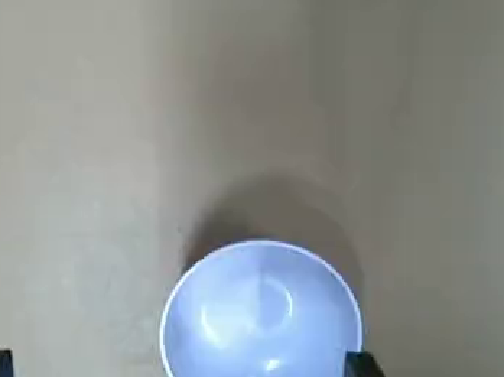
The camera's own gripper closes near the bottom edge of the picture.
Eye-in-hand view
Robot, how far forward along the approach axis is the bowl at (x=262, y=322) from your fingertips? 25.1 cm in the pointing direction.
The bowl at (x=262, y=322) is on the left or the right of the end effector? Pretty sure it's right.
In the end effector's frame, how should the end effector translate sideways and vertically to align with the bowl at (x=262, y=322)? It's 4.1 cm to the right and 8.7 cm down in the gripper's frame.
